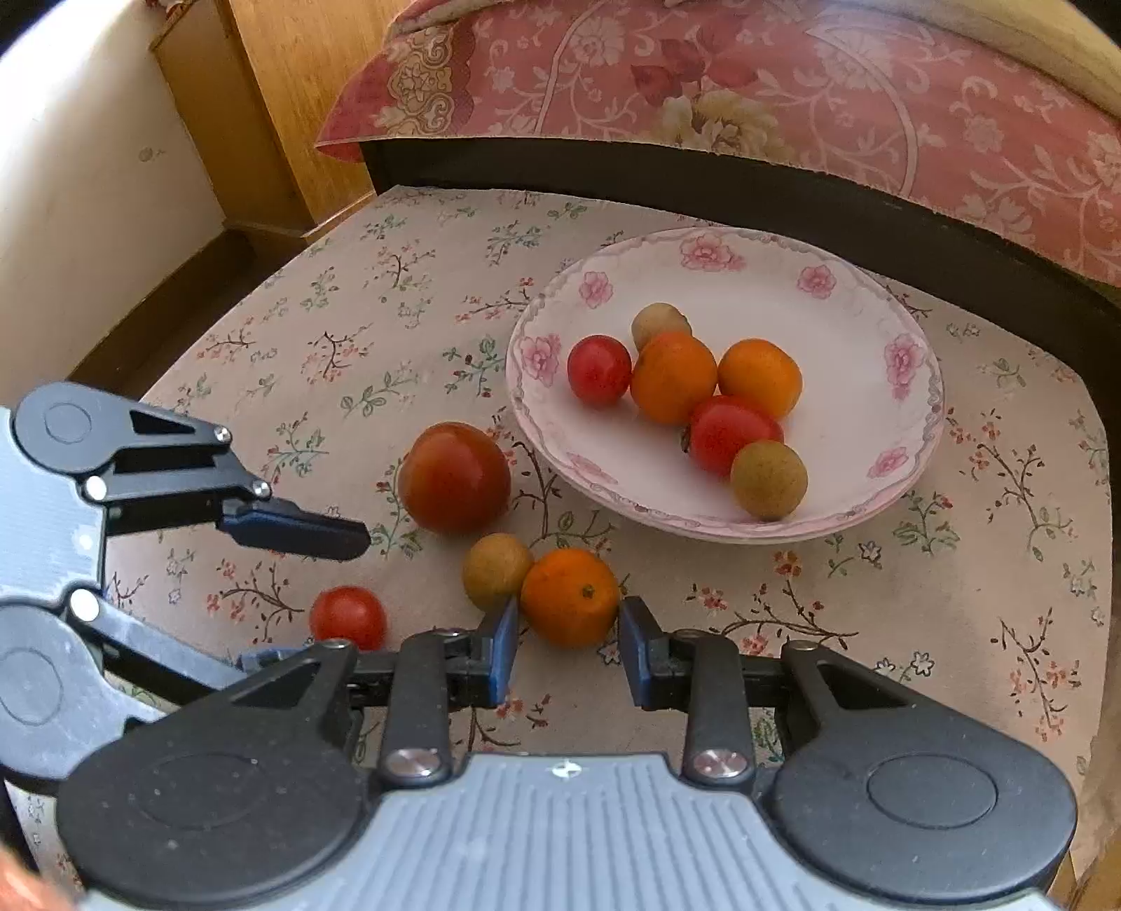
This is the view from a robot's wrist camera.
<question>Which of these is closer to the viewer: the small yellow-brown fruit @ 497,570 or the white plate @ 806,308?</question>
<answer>small yellow-brown fruit</answer>
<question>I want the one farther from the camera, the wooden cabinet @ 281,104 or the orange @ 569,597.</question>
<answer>wooden cabinet</answer>
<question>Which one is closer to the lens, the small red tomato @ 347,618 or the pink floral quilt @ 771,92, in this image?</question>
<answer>small red tomato</answer>
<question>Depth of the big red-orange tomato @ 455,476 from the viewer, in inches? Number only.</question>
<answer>7.2</answer>
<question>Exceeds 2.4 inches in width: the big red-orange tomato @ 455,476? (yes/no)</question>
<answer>No</answer>
